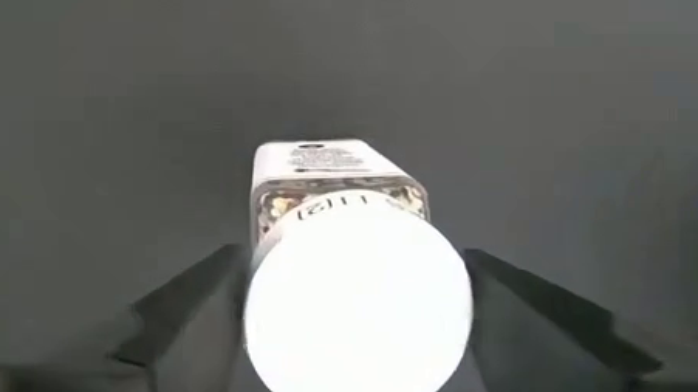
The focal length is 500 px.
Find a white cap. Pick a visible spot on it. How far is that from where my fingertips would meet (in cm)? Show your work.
Where the fingertips would meet: pixel (357, 264), depth ≈ 10.9 cm
White cap: pixel (359, 292), depth ≈ 9.2 cm
Ahead = object depth - fingertip depth = 9.2 - 10.9 = -1.7 cm
Right of the fingertips ≈ -0.1 cm
Down from the fingertips ≈ 0.2 cm
Total distance = √(ahead² + right² + down²) = √((-1.7)² + (-0.1)² + 0.2²) = 1.7 cm
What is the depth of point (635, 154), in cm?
20.8
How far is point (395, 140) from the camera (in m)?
0.198
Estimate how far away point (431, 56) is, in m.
0.192
